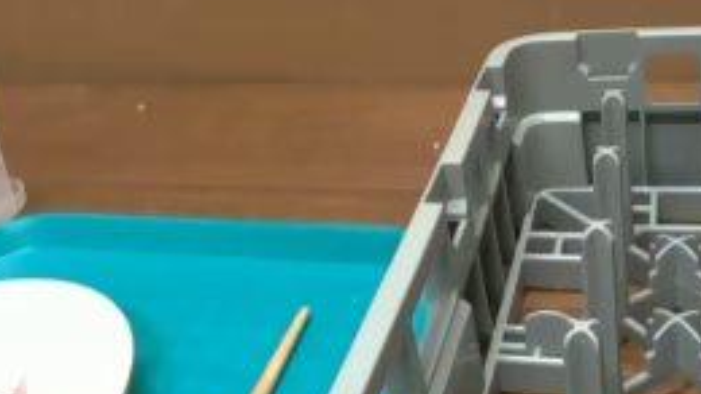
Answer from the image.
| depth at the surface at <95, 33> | 771 mm |
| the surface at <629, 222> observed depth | 408 mm |
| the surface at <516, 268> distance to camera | 405 mm |
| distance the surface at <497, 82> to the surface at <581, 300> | 109 mm |
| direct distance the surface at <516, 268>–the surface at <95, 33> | 501 mm |
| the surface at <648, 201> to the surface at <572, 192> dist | 39 mm |
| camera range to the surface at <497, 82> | 406 mm |
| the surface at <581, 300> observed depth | 400 mm |
